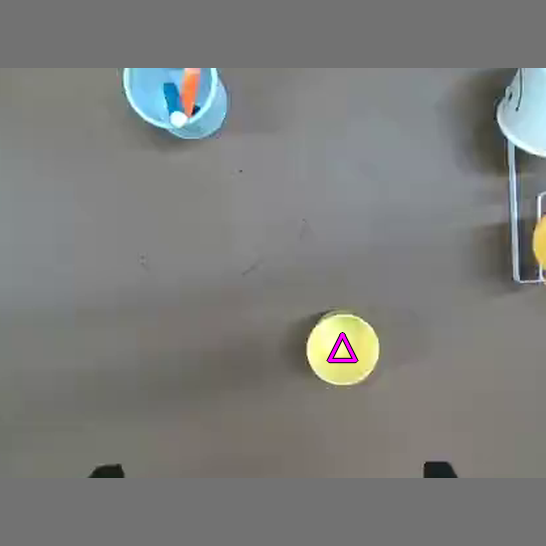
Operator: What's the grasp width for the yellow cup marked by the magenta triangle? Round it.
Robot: 8cm
